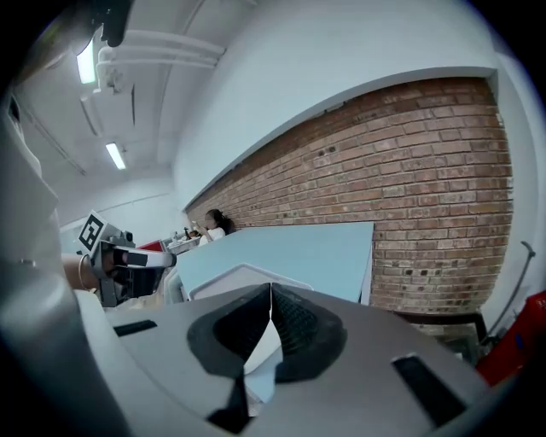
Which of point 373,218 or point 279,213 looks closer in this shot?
point 373,218

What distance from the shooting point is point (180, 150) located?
2.312 meters

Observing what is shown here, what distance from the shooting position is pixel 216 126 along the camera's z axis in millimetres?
1168

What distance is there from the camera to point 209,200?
6.862 ft

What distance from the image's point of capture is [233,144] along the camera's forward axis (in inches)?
41.48

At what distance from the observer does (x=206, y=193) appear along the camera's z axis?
213.2cm

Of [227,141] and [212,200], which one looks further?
[212,200]

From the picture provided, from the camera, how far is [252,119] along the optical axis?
32.61 inches

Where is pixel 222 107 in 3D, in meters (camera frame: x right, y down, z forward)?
(-0.519, -1.141, 1.024)

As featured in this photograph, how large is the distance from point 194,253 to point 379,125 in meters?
1.428

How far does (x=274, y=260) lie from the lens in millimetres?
517

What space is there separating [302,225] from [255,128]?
2.645ft

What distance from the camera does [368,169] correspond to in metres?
0.568

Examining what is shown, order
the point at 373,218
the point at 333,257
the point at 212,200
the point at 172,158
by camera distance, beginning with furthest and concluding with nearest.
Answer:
the point at 172,158
the point at 212,200
the point at 373,218
the point at 333,257

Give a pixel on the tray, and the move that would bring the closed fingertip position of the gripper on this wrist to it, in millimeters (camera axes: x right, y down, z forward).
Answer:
[235,276], offset (-124, 150, 317)

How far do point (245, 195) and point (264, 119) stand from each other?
2.509 ft

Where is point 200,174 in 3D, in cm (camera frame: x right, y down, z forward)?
(-110.1, -66.5, 174.0)

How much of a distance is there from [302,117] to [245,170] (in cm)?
76.1
